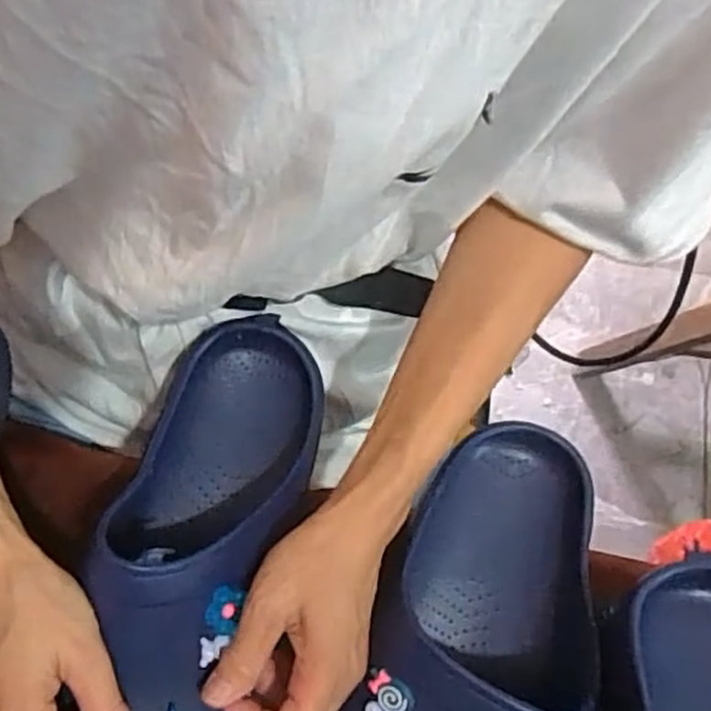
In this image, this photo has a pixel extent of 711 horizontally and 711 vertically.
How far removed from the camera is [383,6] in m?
0.23

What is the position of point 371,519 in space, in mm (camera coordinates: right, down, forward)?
(7, 80, 345)

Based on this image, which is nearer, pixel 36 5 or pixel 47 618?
pixel 36 5

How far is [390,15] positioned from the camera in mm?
227

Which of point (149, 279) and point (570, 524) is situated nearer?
point (149, 279)

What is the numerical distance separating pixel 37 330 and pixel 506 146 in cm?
31.6

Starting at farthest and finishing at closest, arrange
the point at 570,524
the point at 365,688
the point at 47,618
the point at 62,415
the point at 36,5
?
1. the point at 62,415
2. the point at 570,524
3. the point at 365,688
4. the point at 47,618
5. the point at 36,5

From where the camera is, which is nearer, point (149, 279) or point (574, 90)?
point (574, 90)

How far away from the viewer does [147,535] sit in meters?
0.38

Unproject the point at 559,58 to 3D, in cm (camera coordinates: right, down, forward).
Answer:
(6.6, -9.7, 29.2)

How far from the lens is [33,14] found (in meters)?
0.21

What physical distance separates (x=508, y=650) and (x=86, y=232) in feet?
1.03

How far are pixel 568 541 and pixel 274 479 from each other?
16.5cm

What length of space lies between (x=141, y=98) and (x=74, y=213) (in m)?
0.13

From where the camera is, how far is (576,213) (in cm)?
35.7

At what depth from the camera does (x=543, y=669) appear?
0.38 metres

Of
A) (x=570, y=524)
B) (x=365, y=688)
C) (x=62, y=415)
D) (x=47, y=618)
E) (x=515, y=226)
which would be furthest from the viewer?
(x=62, y=415)

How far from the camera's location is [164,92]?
260 mm

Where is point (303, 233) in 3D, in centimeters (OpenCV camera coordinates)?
(-2.2, -4.3, 29.1)

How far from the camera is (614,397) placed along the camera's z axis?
1248 millimetres

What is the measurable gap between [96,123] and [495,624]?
31.2 centimetres

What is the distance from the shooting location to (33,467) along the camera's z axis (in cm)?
41.6

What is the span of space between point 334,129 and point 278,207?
4.3 centimetres
